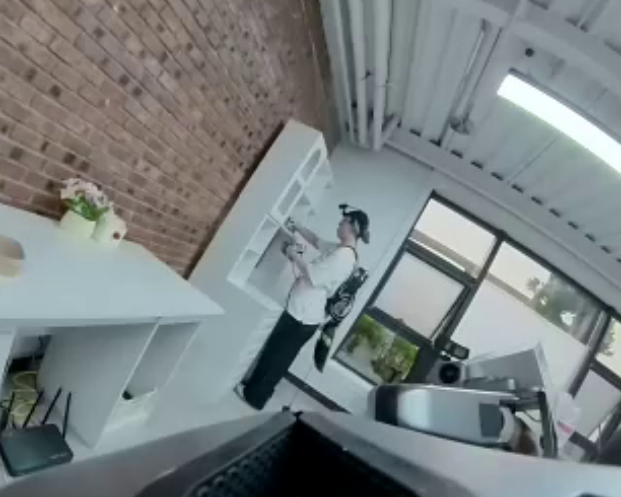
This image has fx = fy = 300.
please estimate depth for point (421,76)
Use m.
2.29
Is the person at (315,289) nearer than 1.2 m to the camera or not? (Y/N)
N
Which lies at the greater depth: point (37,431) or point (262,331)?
point (262,331)
